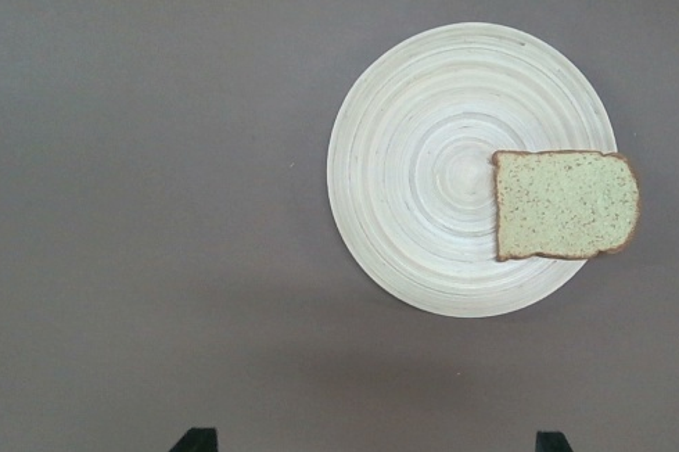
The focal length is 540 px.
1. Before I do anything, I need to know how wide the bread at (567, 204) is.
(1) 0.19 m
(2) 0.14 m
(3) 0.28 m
(2) 0.14 m
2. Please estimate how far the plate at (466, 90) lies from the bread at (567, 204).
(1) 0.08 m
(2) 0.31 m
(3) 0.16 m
(3) 0.16 m
